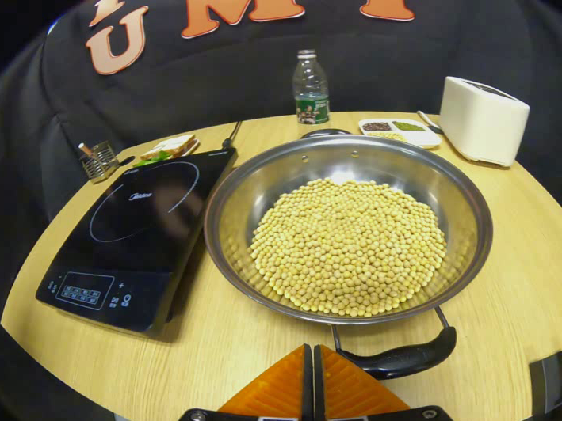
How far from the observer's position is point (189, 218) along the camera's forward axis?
26.6 cm

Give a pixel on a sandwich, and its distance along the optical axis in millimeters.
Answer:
(166, 147), 517 millimeters

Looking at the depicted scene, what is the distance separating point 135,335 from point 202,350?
0.275 ft

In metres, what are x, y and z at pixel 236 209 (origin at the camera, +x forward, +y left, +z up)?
(0.259, 0.046, 0.002)

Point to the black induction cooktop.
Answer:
(135, 221)

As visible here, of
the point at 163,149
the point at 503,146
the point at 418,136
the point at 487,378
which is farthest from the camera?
the point at 163,149

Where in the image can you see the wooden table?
(537, 306)

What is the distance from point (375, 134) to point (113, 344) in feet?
1.804

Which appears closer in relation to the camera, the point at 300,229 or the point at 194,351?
the point at 194,351

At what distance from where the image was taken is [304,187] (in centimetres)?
30.9

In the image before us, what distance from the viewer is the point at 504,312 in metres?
0.147

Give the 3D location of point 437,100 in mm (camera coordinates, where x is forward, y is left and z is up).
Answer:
(617, -469, 415)

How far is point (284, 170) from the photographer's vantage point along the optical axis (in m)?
0.304

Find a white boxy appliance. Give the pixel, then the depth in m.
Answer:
(483, 119), 0.291 m

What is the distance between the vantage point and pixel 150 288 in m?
0.193

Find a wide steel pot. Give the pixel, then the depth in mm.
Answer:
[477, 221], 174 mm

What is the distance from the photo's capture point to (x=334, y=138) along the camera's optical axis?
11.69 inches

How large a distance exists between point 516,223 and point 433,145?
0.758 ft

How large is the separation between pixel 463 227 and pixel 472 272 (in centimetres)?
8.1

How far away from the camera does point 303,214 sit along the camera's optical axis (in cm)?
27.5

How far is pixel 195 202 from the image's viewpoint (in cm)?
28.9

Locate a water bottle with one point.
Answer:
(310, 87)

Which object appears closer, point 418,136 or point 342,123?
point 418,136
